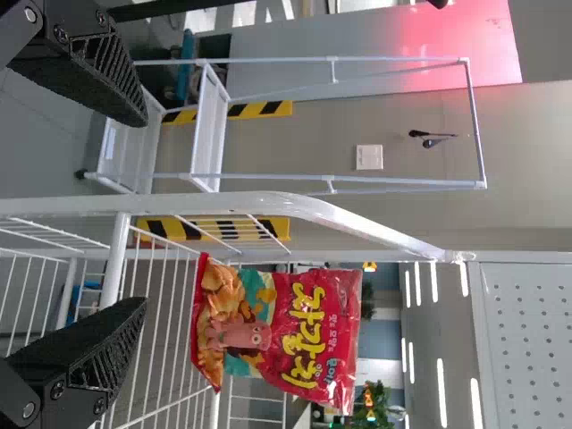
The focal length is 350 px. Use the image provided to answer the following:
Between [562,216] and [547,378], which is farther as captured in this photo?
[562,216]

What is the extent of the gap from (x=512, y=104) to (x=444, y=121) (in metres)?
0.299

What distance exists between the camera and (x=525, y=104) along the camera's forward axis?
1.537 meters

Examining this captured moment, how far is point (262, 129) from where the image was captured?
178.7 centimetres

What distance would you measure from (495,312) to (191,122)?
1716 millimetres

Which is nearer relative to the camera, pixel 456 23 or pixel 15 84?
pixel 15 84

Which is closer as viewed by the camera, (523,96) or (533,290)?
(533,290)

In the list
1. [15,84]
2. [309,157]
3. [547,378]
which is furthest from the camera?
[309,157]

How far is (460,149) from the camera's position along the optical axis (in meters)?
1.532

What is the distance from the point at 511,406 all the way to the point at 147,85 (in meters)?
2.000

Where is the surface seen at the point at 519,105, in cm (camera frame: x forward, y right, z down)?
(153.9, 103.7, -46.6)

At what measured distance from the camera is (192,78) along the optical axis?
199.3cm

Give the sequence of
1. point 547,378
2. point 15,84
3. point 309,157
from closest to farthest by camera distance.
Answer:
point 547,378 < point 15,84 < point 309,157

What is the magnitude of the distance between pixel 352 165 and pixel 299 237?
0.411 meters

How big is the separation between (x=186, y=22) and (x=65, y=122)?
48.13 inches

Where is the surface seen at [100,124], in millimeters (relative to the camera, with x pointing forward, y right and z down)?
(1543, -817, -383)

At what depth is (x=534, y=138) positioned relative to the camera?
147.9cm

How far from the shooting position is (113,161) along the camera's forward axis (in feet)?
5.032

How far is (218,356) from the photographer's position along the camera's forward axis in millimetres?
428

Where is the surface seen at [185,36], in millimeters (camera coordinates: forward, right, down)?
(2029, -581, -1018)

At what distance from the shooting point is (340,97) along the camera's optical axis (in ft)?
5.724

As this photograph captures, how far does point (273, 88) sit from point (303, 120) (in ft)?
0.845

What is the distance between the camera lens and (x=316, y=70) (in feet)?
5.944
